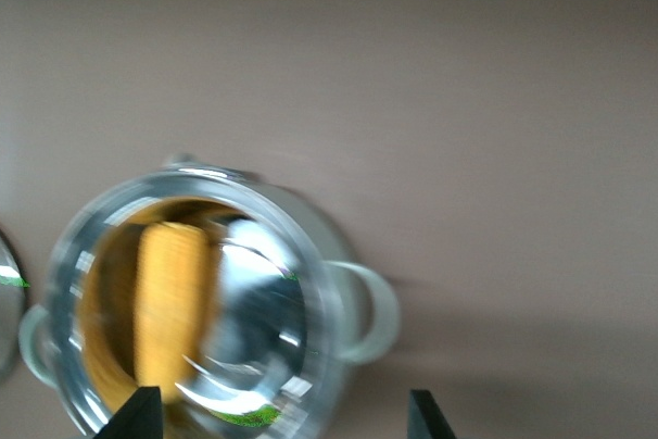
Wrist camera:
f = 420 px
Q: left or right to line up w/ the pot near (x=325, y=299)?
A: The pot near (x=325, y=299)? right.
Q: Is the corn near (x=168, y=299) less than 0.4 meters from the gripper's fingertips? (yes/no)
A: yes
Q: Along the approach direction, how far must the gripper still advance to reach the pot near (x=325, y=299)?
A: About 12.7 centimeters along the axis.
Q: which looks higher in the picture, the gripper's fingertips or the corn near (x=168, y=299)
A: The corn near (x=168, y=299) is higher in the picture.
